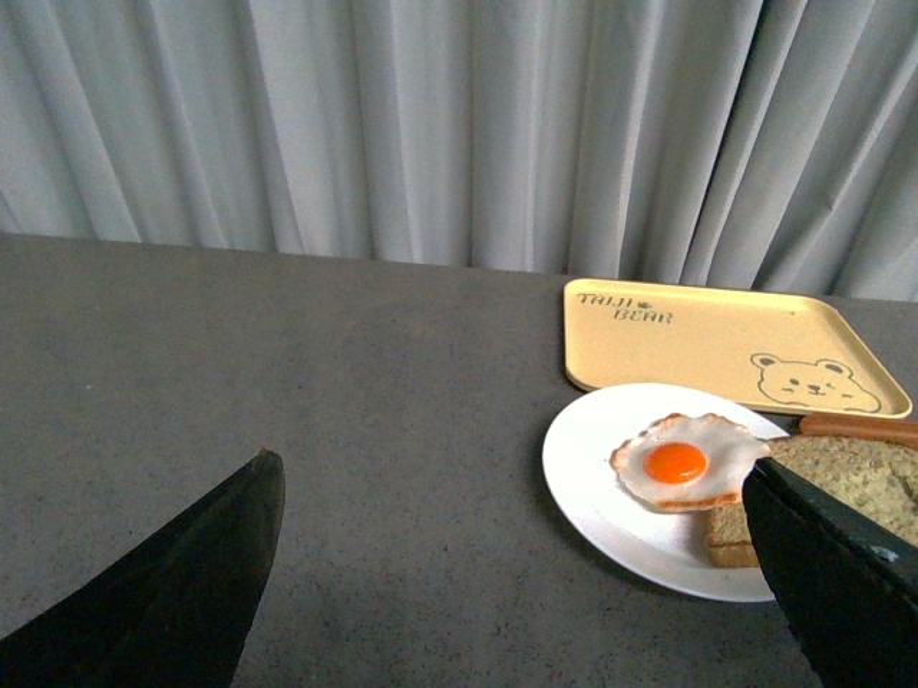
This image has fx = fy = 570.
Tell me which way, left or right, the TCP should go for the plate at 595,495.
Looks like right.
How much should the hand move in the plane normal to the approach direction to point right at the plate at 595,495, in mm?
Go 91 millimeters right and 227 millimeters down.
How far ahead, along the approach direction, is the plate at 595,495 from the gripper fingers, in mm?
It's 229 millimeters.
